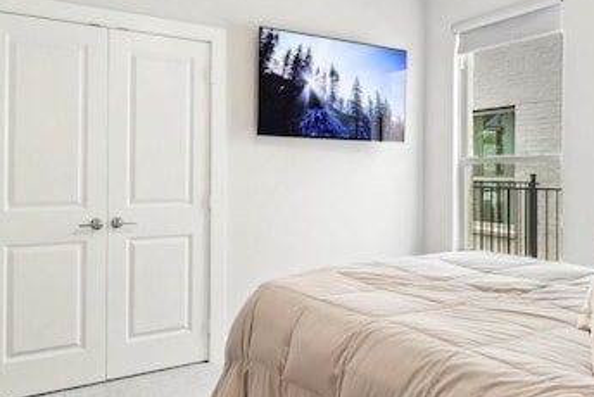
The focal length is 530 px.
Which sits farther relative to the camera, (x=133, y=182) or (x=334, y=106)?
(x=334, y=106)

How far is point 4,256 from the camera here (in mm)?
2907

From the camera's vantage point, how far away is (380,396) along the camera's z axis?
1.40 m

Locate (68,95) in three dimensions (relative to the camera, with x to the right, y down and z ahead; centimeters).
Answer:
(-131, -59, 301)

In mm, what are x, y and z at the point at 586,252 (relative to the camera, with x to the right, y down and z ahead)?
(1799, 331, 3312)

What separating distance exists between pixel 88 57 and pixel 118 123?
1.35 feet

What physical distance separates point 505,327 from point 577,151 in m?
2.28

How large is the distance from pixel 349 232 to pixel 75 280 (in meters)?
2.00

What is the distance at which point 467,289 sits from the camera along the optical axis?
6.70 feet

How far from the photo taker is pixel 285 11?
147 inches

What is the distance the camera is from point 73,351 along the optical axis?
311cm

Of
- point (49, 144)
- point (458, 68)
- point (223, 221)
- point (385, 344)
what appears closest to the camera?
point (385, 344)

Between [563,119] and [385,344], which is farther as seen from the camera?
[563,119]

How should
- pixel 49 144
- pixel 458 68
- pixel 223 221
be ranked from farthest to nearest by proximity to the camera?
pixel 458 68
pixel 223 221
pixel 49 144

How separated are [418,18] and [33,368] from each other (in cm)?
379

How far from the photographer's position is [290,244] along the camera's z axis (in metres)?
3.88

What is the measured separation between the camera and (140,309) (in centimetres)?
332

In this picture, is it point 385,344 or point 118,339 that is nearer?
point 385,344

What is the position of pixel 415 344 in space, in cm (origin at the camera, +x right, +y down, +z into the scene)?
(31, 38, 142)

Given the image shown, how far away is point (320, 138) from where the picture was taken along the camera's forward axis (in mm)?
3947

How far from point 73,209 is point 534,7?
3.25 m

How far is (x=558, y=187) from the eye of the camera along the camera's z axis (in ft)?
11.9

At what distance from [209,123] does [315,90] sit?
0.84 m
